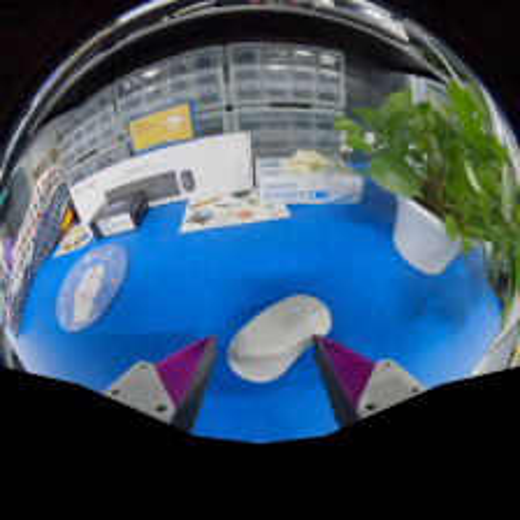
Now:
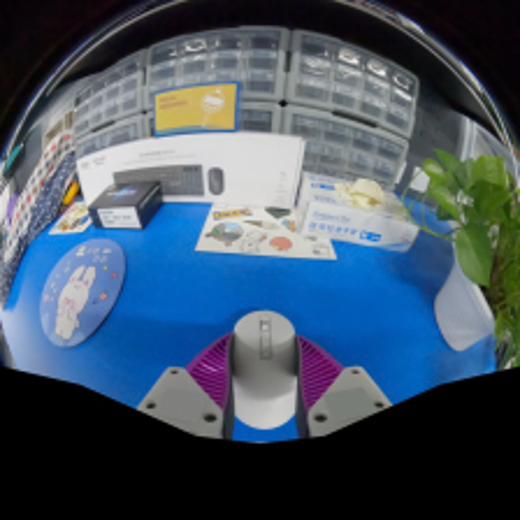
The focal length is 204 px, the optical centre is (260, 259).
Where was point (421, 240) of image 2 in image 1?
[376, 192]
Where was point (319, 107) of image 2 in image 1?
[258, 104]
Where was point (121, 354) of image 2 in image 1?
[131, 315]
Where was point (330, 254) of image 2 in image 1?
[285, 214]
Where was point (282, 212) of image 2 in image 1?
[244, 193]
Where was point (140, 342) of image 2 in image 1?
[145, 302]
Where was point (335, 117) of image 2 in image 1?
[273, 108]
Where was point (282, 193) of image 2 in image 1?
[241, 179]
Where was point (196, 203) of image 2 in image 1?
[175, 201]
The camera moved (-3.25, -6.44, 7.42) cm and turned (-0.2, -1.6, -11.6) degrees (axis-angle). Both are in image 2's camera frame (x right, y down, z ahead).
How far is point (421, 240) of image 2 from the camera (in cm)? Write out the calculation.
Match in image 1: (376, 192)
Lens distortion: too large to triangulate
Depth ≈ 35.8 cm
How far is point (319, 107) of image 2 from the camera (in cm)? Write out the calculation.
Match in image 1: (258, 104)
Lens distortion: too large to triangulate
Depth ≈ 28.2 cm
